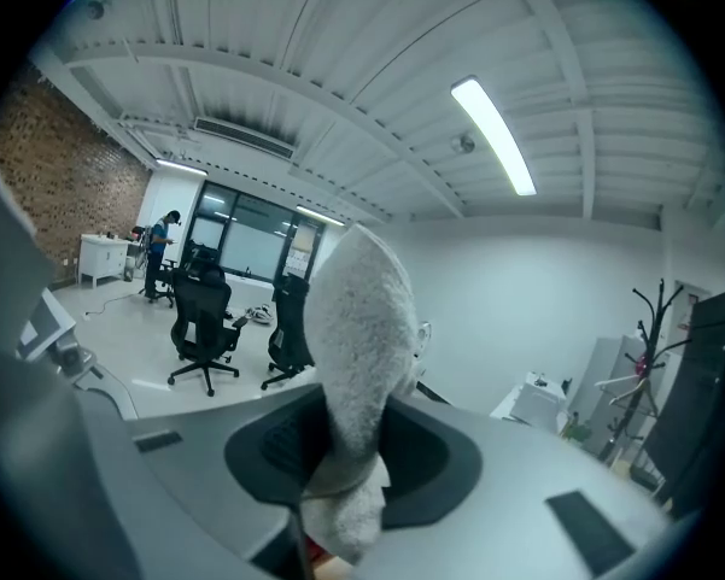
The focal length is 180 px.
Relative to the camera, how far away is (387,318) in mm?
77

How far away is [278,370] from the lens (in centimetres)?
188.3

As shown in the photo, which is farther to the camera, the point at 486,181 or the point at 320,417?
the point at 486,181

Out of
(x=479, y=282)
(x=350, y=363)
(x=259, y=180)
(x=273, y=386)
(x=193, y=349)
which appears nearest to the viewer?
(x=350, y=363)

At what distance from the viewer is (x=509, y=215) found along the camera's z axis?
6.410 feet

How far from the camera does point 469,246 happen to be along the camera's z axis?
93.50 inches

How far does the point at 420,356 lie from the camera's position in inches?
101.01

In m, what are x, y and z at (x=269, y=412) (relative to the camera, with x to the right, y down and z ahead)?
(-0.037, 0.049, 0.059)

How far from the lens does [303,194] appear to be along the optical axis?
12.996ft

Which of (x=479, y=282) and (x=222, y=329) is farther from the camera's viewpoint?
(x=479, y=282)

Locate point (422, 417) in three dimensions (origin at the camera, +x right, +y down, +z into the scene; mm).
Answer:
(25, 53, 64)

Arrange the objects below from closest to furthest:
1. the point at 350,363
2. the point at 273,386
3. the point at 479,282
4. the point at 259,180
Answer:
the point at 350,363 → the point at 273,386 → the point at 479,282 → the point at 259,180

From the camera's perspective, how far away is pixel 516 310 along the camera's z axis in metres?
1.714

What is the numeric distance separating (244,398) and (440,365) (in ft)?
7.781

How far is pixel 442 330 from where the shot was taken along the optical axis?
244.7cm

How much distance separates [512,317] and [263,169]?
4.799 metres

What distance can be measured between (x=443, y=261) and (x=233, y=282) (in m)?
3.906

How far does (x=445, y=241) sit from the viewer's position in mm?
2734

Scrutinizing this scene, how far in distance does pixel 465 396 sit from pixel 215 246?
5.714 meters

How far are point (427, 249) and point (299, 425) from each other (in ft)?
10.644

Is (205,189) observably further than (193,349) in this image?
Yes

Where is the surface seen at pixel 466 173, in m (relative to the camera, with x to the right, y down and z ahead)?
(1.276, -1.438, 1.851)

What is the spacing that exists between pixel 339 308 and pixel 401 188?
3.156 meters
